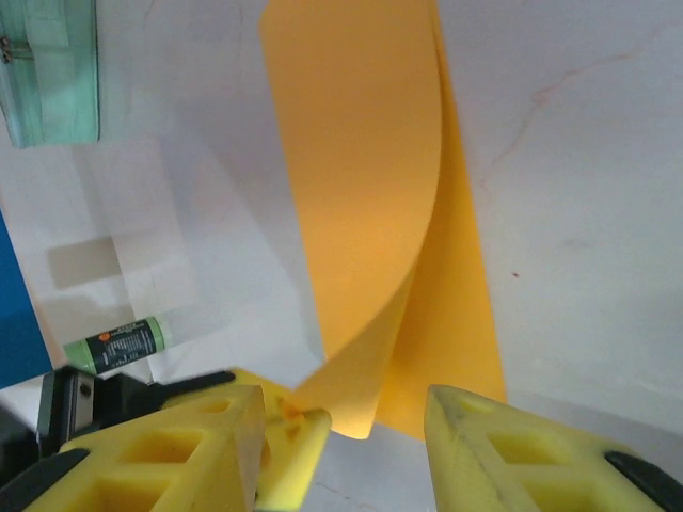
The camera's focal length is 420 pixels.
camera to the sheet near (363, 192) distance pls
I need it in centimetres.
=> 17.1
Is the distance from the camera to the spot at (143, 201) greater than the distance to the spot at (79, 443)? Reply YES or NO.
=> YES
Where along the depth axis is the spot at (641, 182), counting from the camera (centimetres)?
=> 9.5
The spot at (338, 237) and the spot at (59, 49): which of them is farther from the lens?
=> spot at (59, 49)
the depth at the spot at (251, 146) (centimetres)?
=> 23.4
Camera-to-spot at (369, 493) range (centimetres)?
=> 23.1
